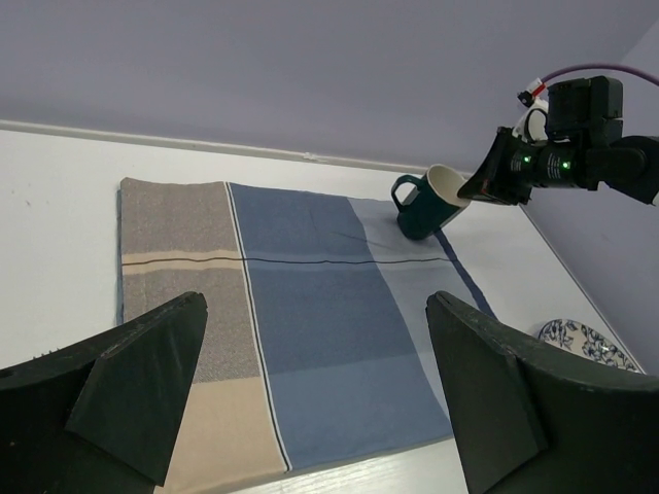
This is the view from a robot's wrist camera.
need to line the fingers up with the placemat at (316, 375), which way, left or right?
left

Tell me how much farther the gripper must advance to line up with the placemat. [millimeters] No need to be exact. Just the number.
103

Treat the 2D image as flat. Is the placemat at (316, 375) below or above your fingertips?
below

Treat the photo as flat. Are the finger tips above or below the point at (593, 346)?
above

